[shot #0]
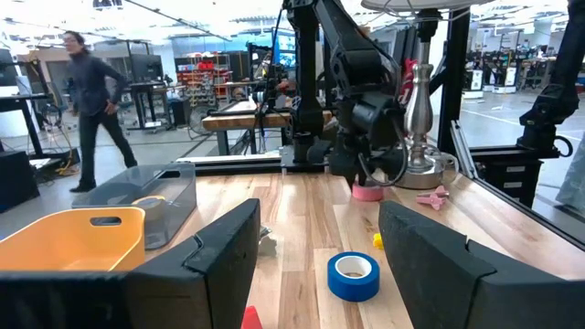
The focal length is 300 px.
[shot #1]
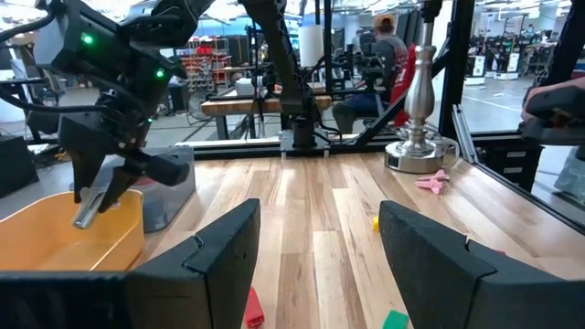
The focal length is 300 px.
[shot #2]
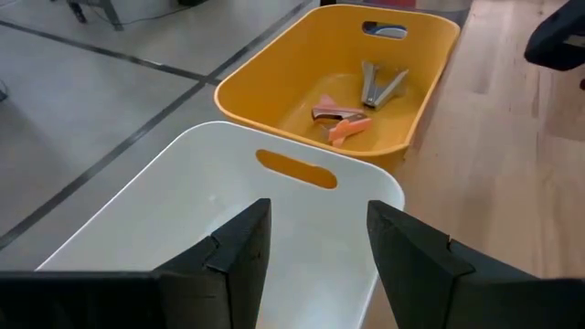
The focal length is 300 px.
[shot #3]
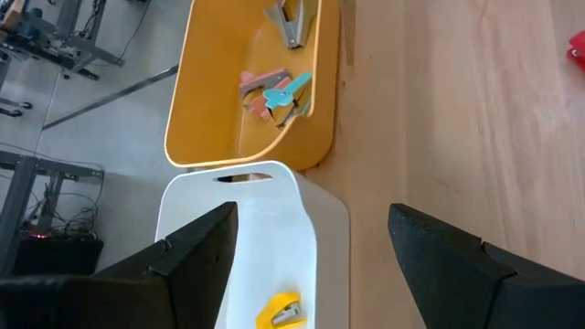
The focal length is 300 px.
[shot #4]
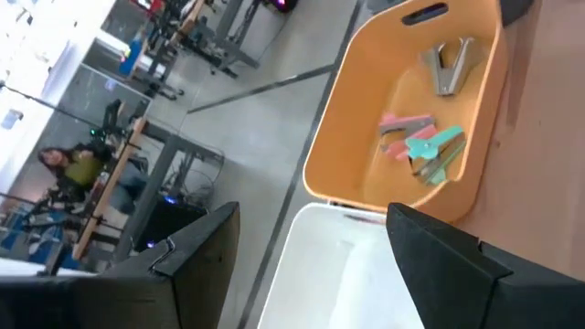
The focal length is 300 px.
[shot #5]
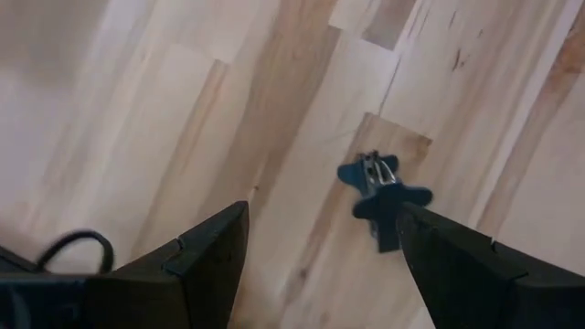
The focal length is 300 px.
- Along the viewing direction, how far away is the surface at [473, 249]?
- 0.07 m
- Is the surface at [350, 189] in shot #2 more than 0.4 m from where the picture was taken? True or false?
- false
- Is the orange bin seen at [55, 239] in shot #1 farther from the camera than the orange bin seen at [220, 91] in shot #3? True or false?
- true
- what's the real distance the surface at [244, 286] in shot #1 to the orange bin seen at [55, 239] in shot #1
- 0.48 m
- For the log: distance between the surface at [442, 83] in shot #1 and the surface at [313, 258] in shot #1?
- 0.60 m
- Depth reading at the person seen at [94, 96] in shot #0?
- 2.80 m
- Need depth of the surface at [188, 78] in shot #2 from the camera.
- 2.07 m
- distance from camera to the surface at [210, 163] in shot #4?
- 3.06 m
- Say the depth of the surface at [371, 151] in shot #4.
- 0.33 m
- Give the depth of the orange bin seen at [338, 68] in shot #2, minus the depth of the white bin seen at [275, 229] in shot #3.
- 0.09 m
